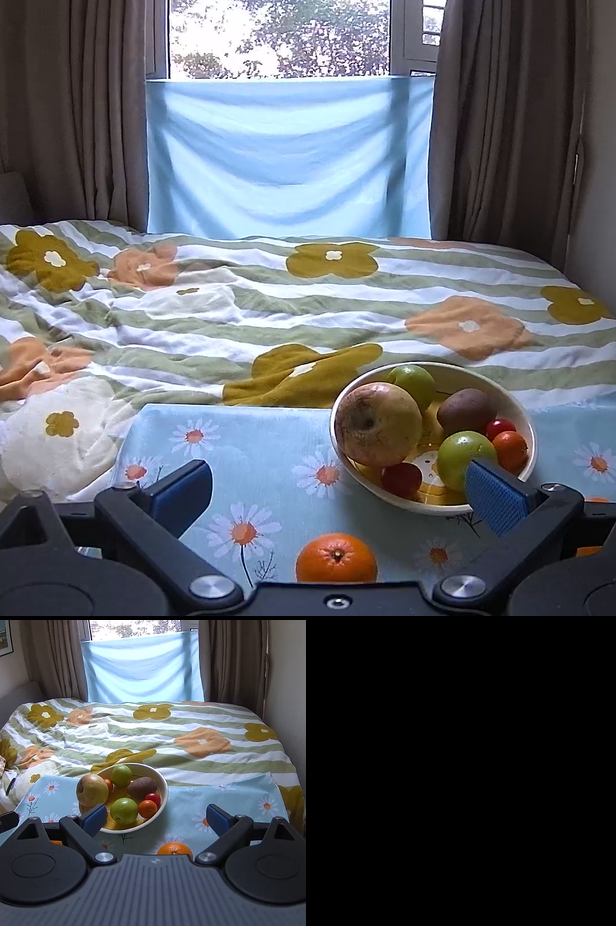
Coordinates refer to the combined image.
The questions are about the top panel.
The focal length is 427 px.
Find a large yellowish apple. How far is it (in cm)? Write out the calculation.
Location: (378, 425)
Endpoints: (336, 439), (420, 412)
Apparent size = √((420 - 336)² + (439 - 412)²) = 88 px
True size ≈ 7.1 cm
Distance = focal length · true size / apparent size = 427 · 7.1 / 88 = 34.5 cm
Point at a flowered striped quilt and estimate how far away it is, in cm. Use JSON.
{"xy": [259, 315], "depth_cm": 99.0}
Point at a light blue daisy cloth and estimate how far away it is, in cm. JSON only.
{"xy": [259, 446], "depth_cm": 41.2}
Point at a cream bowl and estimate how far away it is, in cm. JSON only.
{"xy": [524, 418], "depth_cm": 39.6}
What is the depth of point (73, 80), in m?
1.032
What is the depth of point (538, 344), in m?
0.883
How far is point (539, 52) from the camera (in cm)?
105.0
